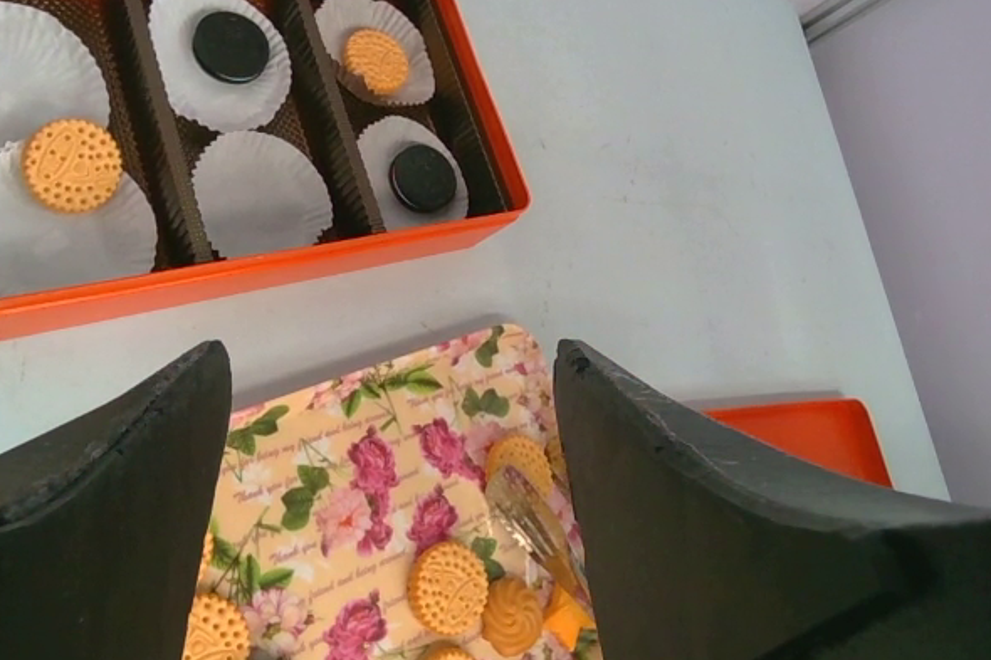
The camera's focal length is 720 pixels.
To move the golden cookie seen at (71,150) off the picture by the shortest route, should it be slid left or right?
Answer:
left
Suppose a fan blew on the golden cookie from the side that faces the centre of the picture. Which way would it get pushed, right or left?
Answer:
left
